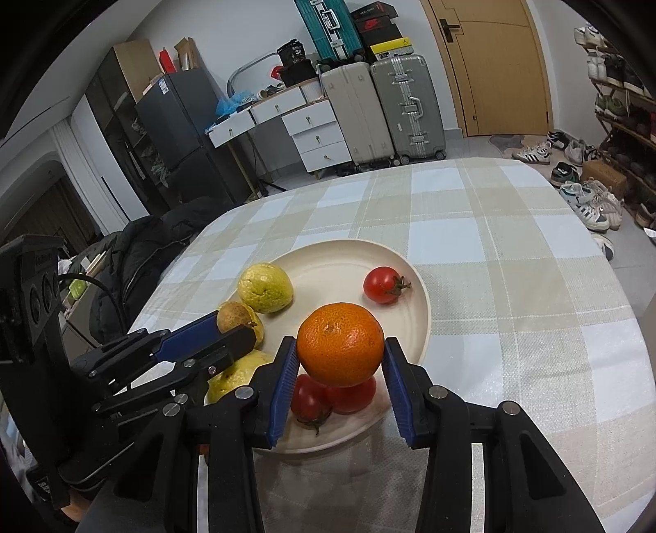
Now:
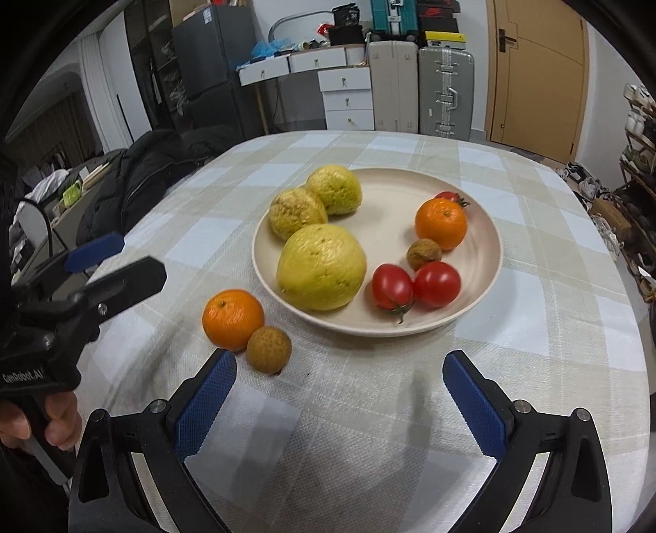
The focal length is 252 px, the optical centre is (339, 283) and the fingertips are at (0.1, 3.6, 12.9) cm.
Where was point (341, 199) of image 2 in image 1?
[268, 300]
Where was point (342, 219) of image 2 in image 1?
[279, 315]
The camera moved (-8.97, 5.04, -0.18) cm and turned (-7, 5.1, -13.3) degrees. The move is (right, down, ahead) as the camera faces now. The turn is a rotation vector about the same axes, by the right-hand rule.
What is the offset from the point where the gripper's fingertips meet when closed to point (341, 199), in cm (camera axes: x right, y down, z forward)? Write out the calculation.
In image 1: (268, 300)
Lens distortion: small
Corrected for the turn = (268, 300) rotated by (7, -5.1, 13.3) degrees = (245, 249)
Shift in x = 245 - 341 = -96 px
Pixels from centre = 245 - 339 = -94 px
Depth = (focal length * move right - pixels from centre * move ahead) / shift = (252 * (-8.97) - (-94) * (-0.18)) / (-96) = (-2260.44 - 16.92) / (-96) = -2277.36 / (-96) = 23.7 cm
Right of the camera ~ 0.2 cm
Down from the camera ~ -8.3 cm
From the fingertips = (right, down, depth) - fingertips = (0.2, -8.3, 23.7) - (0.1, 3.6, 12.9) = (0.1, -11.9, 10.8) cm
Would the fingertips close on that exact spot? no
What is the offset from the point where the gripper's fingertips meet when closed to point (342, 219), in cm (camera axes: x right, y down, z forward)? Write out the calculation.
In image 1: (279, 315)
Lens distortion: small
Corrected for the turn = (279, 315) rotated by (7, -5.1, 13.3) degrees = (253, 267)
Shift in x = 253 - 342 = -89 px
Pixels from centre = 253 - 339 = -86 px
Depth = (focal length * move right - pixels from centre * move ahead) / shift = (252 * (-8.97) - (-86) * (-0.18)) / (-89) = (-2260.44 - 15.48) / (-89) = -2275.92 / (-89) = 25.6 cm
Right of the camera ~ 0.3 cm
Down from the camera ~ -6.7 cm
From the fingertips = (right, down, depth) - fingertips = (0.3, -6.7, 25.6) - (0.1, 3.6, 12.9) = (0.2, -10.3, 12.7) cm
Would the fingertips close on that exact spot? no
